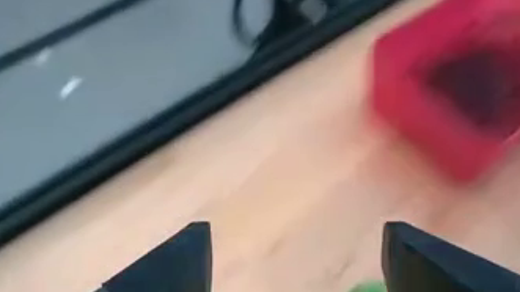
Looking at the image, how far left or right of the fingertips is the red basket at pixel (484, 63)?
205 millimetres to the right or so.

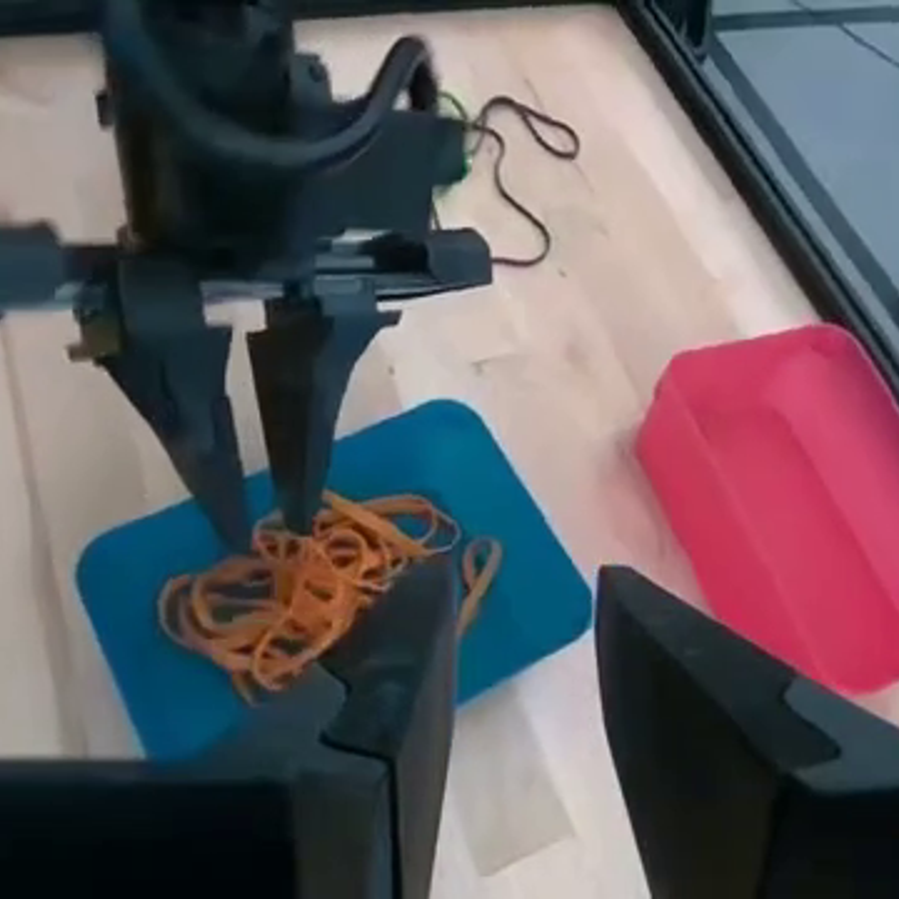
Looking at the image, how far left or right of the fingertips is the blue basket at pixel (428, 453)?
25 millimetres to the left or so.

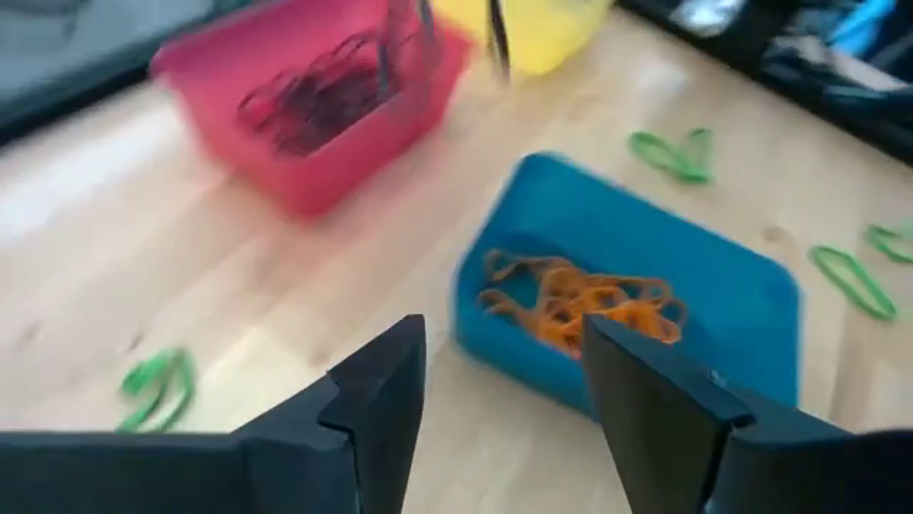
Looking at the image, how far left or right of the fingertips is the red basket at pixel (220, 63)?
175 millimetres to the left or so.

